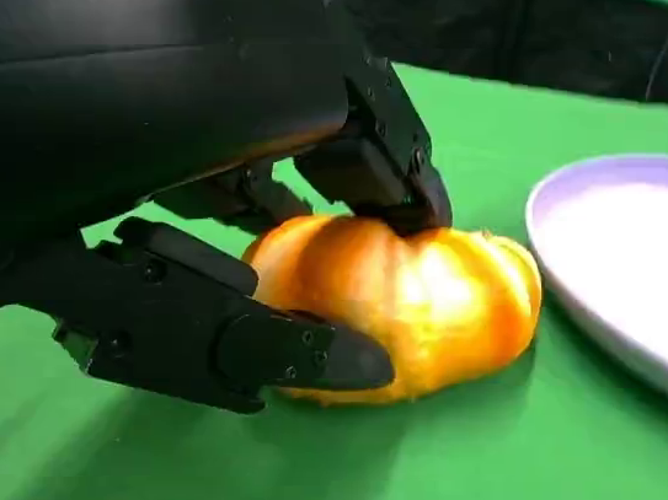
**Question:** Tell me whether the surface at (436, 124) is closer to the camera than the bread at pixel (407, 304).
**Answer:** nope

